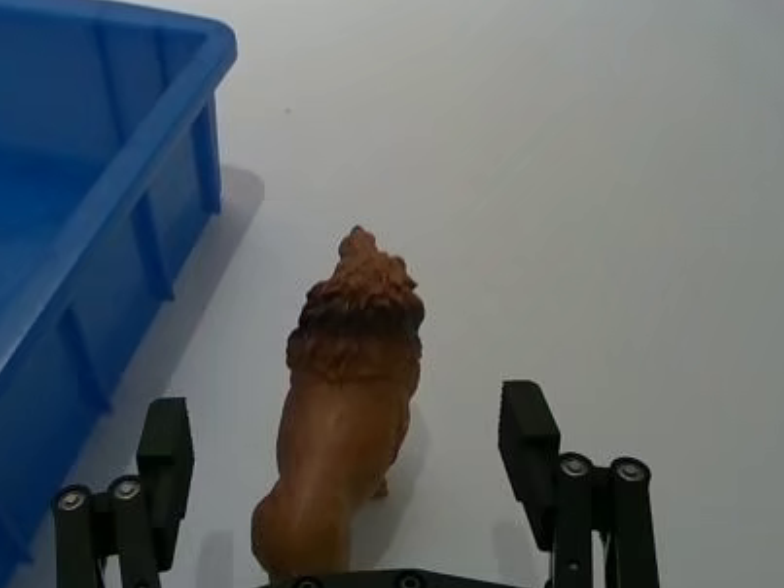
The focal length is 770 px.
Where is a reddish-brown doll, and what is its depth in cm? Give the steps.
Position in the image: (347, 392)
Edges: (286, 397), (410, 422)
Apparent span = sqrt((410 - 286)^2 + (422 - 397)^2) = 126 px
Actual span ≈ 3.1 cm
Depth = focal length * actual span / apparent span = 770 * 3.1 / 126 = 18.9 cm
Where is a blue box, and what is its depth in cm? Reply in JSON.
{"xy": [94, 20], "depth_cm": 26.9}
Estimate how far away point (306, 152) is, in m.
0.335
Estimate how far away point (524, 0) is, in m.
0.434
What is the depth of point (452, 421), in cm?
24.0
